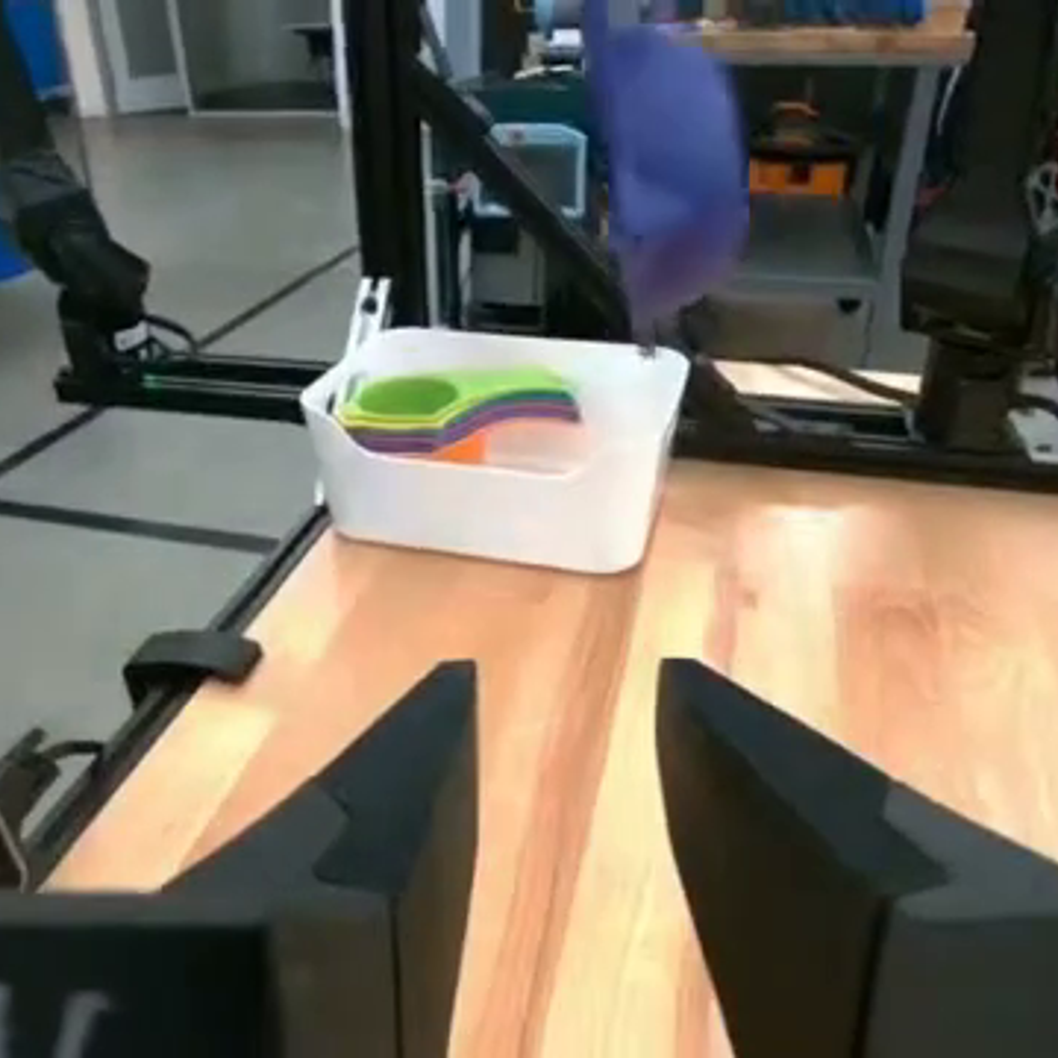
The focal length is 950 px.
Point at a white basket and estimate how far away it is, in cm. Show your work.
Pixel: (489, 512)
Edge pixels: (307, 421), (665, 466)
Size in pixels = sqrt((665 - 307)^2 + (466 - 421)^2) = 361 px
Actual size: about 18.8 cm
Depth = focal length * actual size / size in pixels = 950 * 18.8 / 361 = 49.5 cm
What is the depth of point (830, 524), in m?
0.521
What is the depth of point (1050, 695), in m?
0.396
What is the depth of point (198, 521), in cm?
229.8
